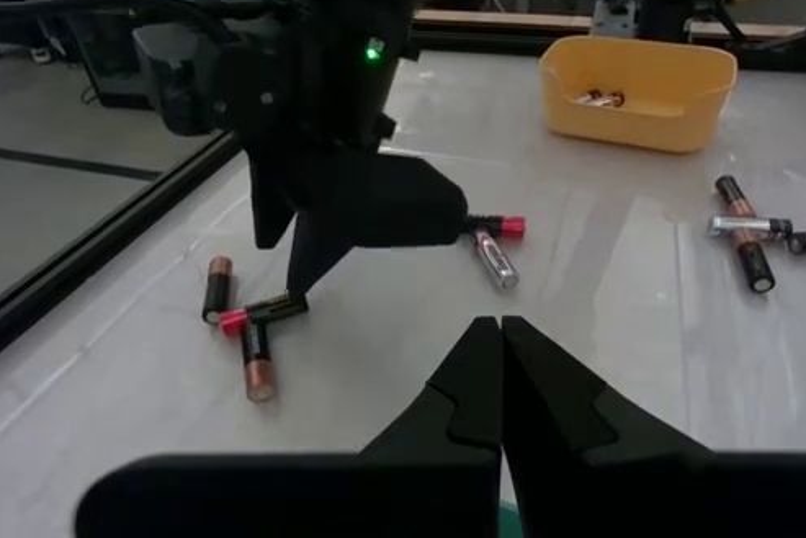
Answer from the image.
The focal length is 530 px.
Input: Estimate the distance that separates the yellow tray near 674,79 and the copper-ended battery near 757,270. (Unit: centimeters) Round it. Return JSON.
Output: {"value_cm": 24}
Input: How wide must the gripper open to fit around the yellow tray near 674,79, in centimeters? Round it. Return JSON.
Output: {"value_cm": 14}
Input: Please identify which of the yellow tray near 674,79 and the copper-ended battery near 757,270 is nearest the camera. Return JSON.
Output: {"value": "copper-ended battery"}
